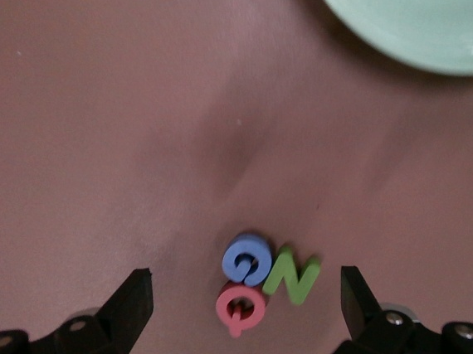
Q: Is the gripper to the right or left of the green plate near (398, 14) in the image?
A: left
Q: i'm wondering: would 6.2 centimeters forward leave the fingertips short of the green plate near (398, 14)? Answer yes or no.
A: no
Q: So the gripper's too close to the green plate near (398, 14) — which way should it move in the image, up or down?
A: down
